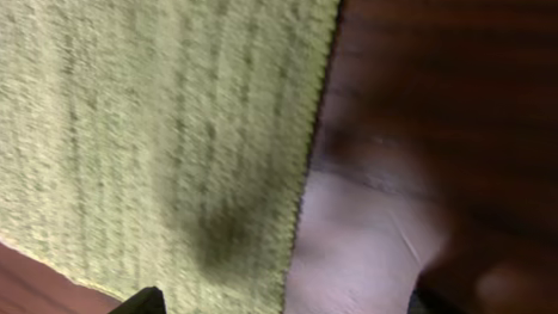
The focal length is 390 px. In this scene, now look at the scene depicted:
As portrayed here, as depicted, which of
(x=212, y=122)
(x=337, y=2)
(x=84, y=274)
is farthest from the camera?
(x=84, y=274)

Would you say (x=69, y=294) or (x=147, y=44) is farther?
(x=69, y=294)

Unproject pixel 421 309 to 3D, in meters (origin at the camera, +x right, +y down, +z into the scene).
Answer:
(0.032, 0.035, 0.085)

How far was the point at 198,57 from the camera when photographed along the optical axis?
94 mm

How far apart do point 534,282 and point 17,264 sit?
0.19 m

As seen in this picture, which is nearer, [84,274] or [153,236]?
[153,236]

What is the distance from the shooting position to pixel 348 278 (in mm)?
99

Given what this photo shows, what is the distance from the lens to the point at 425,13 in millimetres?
74

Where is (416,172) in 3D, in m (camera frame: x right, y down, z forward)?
(0.030, 0.003, 0.083)

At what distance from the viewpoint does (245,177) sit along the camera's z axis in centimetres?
10.2

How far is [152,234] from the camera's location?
122mm

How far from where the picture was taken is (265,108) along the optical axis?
0.09 meters

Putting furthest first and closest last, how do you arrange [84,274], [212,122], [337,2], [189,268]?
[84,274] → [189,268] → [212,122] → [337,2]

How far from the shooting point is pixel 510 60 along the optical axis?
0.07 m

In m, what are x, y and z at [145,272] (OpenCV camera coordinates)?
(-0.045, 0.039, 0.129)

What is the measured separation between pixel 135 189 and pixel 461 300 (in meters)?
0.10

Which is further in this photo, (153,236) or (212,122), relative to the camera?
(153,236)

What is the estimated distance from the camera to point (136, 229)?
124 mm

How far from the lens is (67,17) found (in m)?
0.11

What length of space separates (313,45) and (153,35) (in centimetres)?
4.1

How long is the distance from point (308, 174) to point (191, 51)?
4.1 cm

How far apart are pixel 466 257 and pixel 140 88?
91 mm

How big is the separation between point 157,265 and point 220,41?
0.250 feet
